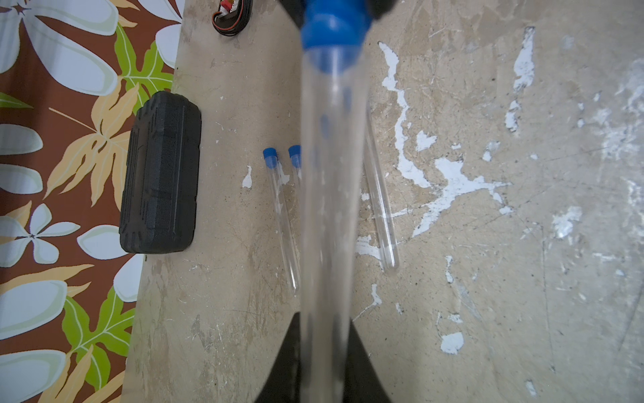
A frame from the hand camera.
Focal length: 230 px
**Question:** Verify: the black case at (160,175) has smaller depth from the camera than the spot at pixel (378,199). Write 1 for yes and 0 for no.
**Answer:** 0

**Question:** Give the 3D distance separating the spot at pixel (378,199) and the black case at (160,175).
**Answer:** 0.325 m

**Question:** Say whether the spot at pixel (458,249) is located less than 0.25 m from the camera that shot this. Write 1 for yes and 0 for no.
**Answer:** 1

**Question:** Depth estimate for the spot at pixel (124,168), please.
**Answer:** 0.472 m

